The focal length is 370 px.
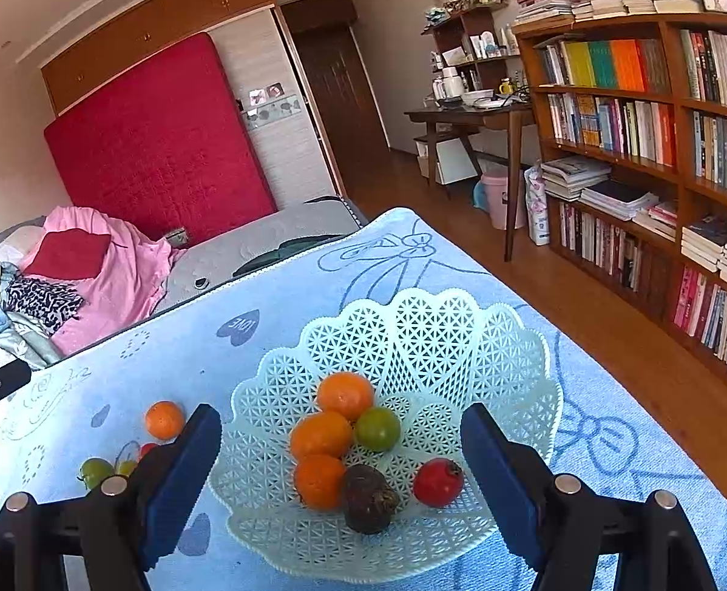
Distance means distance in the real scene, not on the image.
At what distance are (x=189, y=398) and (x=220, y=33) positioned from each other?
3.39 m

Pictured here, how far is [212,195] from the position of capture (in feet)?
9.31

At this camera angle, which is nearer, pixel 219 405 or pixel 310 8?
pixel 219 405

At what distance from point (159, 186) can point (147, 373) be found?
2885 mm

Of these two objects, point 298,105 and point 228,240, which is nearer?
point 228,240

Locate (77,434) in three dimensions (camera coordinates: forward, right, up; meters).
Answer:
(0.336, -0.351, -0.169)

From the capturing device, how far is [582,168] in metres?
1.38

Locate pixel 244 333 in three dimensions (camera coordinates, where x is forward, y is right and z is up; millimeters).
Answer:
(431, -143, -45)

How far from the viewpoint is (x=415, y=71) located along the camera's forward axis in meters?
3.18

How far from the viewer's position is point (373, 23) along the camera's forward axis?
360.0 cm

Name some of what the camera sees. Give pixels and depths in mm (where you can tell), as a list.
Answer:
- dark fruit [369, 498]: 173 mm
- tall bookshelf [706, 156]
- desk [470, 115]: 1638 mm
- red tomato [438, 482]: 181 mm
- green tomato [377, 428]: 228 mm
- pale lattice basket [402, 332]: 294 mm

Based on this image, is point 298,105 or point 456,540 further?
point 298,105

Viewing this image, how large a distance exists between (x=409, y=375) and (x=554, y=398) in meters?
0.14

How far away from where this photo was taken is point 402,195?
3.24 metres

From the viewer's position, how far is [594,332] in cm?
120.6

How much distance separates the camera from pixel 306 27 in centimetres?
395.7

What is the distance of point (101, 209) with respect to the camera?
2.68 meters

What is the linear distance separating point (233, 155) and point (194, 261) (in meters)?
1.24
